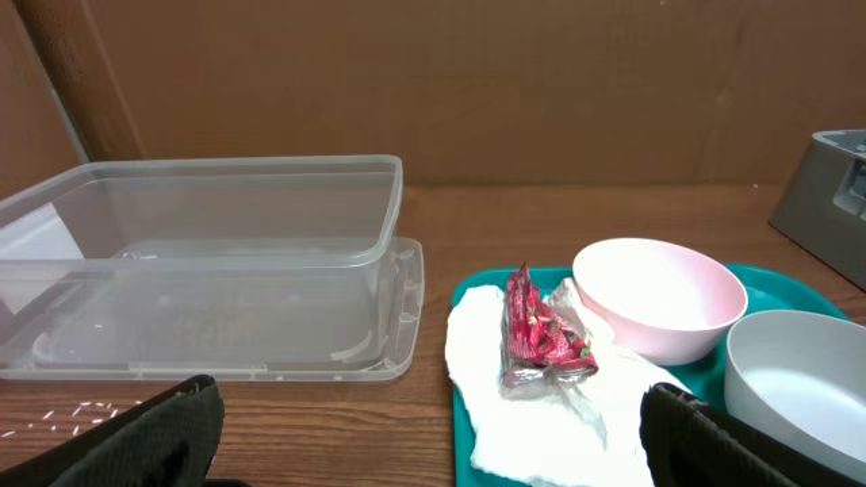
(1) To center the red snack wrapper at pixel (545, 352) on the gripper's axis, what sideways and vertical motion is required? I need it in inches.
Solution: Shift 3.0 inches right and 4.9 inches down.
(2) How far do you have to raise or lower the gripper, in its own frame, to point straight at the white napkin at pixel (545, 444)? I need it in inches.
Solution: You'd move 5.6 inches down.
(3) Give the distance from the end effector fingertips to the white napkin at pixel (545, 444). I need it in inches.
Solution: Close to 7.4 inches.
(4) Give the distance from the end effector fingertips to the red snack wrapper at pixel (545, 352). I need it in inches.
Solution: Close to 8.7 inches.
